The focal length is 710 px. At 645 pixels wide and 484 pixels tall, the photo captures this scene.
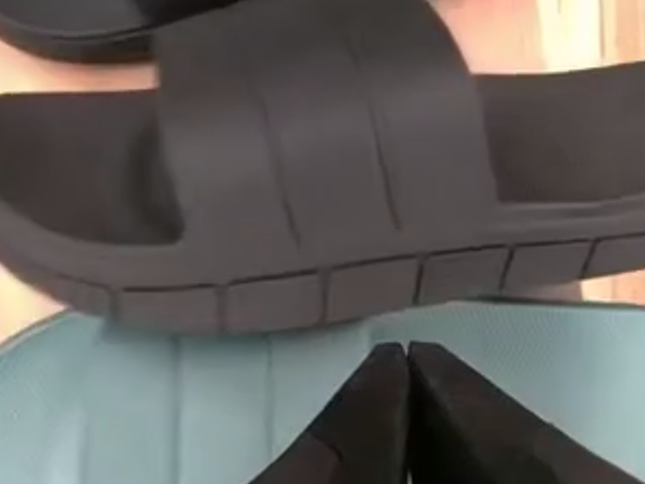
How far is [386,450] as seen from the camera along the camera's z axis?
0.226ft

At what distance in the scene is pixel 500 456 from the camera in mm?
67

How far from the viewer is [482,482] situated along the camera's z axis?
0.215 feet

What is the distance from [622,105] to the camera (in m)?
0.19

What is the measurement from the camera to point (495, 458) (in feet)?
0.22

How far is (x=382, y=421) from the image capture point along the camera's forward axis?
0.246ft

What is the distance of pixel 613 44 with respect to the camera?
41.2 cm

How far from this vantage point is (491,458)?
2.61 inches
